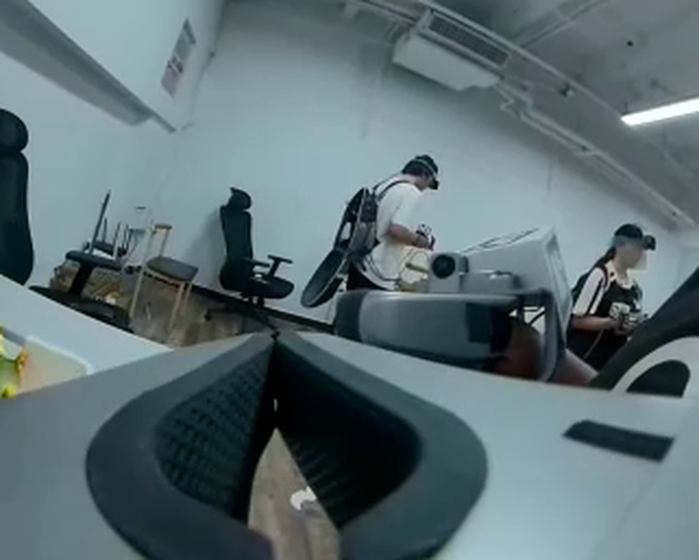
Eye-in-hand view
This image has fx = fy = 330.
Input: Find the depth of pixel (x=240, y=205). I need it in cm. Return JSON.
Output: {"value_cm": 269}
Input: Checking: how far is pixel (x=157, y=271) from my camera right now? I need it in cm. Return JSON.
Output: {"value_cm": 203}
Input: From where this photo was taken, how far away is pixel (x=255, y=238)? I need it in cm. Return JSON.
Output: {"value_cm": 293}
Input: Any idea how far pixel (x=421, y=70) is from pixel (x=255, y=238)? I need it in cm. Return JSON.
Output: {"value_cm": 231}
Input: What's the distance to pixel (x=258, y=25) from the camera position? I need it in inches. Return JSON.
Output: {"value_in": 94}
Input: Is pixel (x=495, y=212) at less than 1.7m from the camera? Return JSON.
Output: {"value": false}
